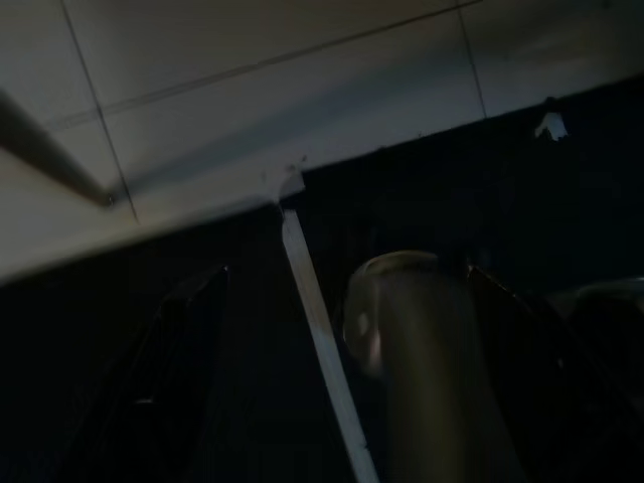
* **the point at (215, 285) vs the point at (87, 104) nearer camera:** The point at (215, 285).
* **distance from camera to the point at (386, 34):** 642 mm.
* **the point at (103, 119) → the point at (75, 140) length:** 53 mm.
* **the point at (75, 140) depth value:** 625 mm.
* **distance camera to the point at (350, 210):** 659 mm.
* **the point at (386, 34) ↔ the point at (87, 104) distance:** 476 mm.
